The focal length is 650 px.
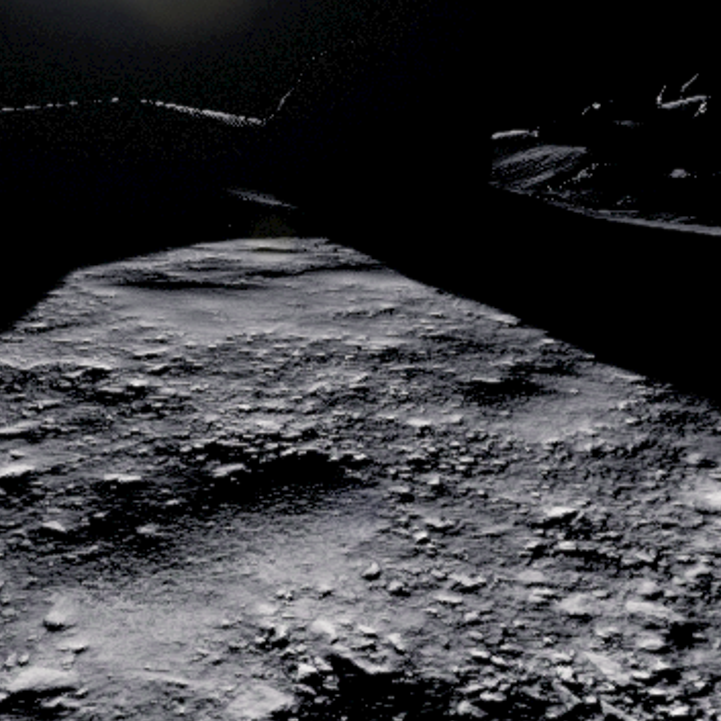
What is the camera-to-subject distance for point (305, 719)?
1.29m

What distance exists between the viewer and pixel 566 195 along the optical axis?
52.4 meters

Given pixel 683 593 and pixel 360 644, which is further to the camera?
pixel 683 593

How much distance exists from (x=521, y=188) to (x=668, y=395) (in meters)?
58.2

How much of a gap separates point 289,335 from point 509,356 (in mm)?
1228

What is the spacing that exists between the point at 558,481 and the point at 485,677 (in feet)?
3.27

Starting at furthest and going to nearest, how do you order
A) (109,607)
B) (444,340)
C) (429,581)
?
(444,340) → (429,581) → (109,607)

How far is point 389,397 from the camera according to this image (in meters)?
2.94

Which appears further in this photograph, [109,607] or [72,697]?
[109,607]

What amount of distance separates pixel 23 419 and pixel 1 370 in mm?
640

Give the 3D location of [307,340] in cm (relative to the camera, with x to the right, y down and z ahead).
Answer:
(-32, -11, 369)

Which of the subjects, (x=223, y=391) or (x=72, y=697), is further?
(x=223, y=391)

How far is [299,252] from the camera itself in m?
6.68

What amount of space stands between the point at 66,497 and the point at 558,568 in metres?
1.46

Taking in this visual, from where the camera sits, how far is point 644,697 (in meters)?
1.41

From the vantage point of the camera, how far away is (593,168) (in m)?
55.9

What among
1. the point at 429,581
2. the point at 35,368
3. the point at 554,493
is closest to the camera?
the point at 429,581

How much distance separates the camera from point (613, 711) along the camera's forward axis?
1.36 metres

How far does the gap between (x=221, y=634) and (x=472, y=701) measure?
564 millimetres

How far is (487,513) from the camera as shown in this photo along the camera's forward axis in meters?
2.07

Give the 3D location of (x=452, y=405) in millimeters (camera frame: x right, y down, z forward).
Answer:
(387, 197, 2892)

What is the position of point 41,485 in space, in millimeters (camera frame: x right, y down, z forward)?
(-1034, 404, 2033)

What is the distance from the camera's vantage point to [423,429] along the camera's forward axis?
8.62 feet
